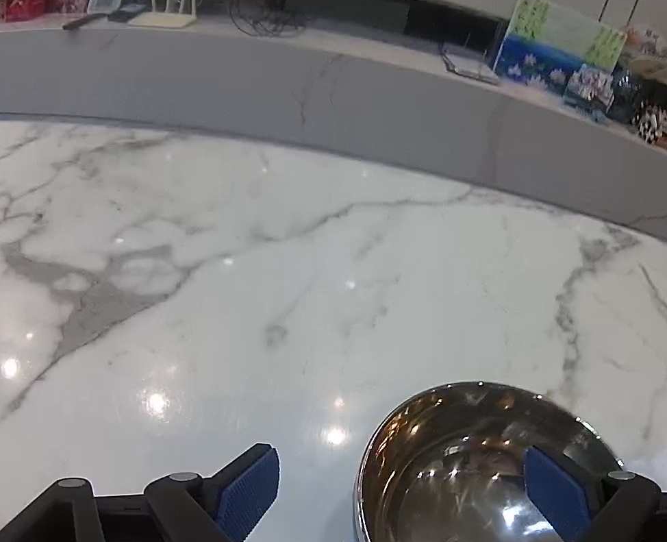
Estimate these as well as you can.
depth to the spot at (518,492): 0.20 m
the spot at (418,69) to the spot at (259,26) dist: 0.49 m
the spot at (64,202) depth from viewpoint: 0.40 m
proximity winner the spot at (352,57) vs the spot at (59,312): The spot at (59,312)
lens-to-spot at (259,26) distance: 1.39 m
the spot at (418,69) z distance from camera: 1.32 m
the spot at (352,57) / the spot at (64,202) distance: 1.08 m
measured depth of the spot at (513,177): 1.46 m
